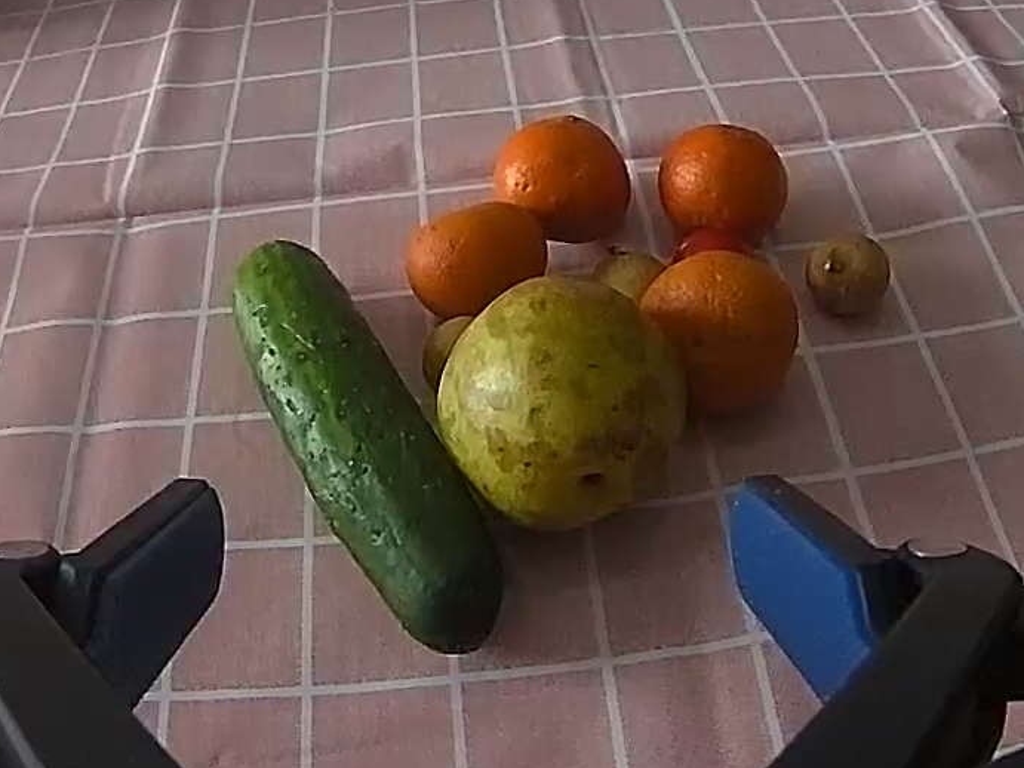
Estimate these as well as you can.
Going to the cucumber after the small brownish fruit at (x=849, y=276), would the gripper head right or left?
left
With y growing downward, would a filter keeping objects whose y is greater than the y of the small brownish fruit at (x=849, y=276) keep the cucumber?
yes
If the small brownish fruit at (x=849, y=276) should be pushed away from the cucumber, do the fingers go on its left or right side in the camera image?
left
